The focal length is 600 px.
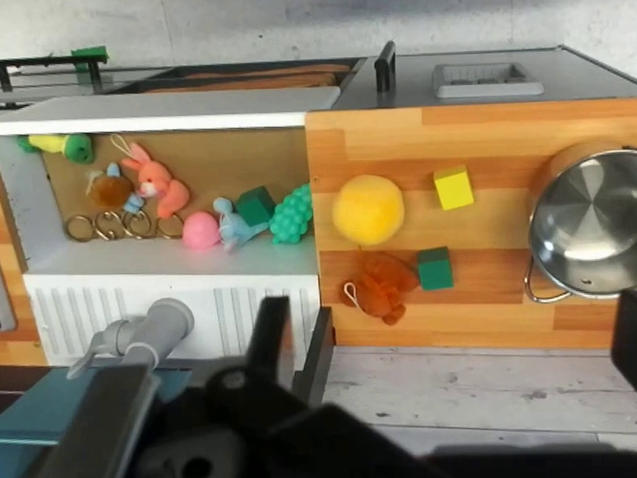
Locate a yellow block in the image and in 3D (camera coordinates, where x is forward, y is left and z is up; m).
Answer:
(453, 188), at (0.517, -0.118, 0.044)

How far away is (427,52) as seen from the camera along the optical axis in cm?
104.7

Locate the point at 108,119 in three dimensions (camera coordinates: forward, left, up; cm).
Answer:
(60.1, 20.3, 11.6)

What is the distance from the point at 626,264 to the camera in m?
0.515

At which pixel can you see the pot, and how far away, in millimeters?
(612,223), 525 millimeters

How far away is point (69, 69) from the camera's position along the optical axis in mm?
1043

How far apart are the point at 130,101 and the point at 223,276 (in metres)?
0.227

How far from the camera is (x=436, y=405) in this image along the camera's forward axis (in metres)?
0.539

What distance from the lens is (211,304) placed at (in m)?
0.655

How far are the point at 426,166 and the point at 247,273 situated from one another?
0.737ft

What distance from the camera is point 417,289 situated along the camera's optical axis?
0.597m

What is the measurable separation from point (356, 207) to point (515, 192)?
0.498 feet

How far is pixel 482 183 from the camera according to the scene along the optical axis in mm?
542

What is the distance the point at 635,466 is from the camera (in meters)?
0.082

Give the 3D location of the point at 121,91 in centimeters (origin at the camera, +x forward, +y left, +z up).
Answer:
(86.0, 27.3, 20.5)

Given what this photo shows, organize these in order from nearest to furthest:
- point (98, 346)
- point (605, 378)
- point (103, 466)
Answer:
point (103, 466)
point (605, 378)
point (98, 346)

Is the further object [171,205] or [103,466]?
[171,205]

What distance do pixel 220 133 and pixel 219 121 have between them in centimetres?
8.1

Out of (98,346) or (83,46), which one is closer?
(98,346)
